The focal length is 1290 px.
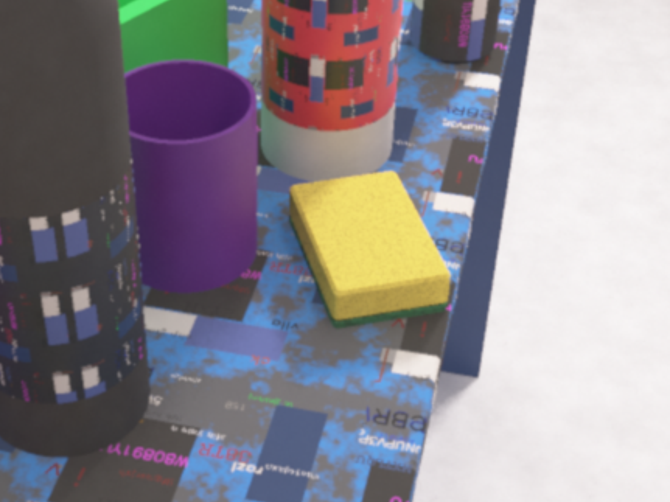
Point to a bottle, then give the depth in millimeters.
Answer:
(33, 153), 534 millimeters

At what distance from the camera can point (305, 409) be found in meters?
0.686

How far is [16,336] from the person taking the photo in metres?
0.600

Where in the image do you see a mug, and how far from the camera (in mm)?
(193, 177), 704 mm

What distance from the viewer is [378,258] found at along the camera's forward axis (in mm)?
742

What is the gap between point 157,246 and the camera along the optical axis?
73.5 centimetres

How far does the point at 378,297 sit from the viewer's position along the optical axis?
72.8cm

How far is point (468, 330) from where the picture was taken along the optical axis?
5.339ft

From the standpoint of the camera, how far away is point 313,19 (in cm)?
77.0

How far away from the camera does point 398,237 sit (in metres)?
0.758
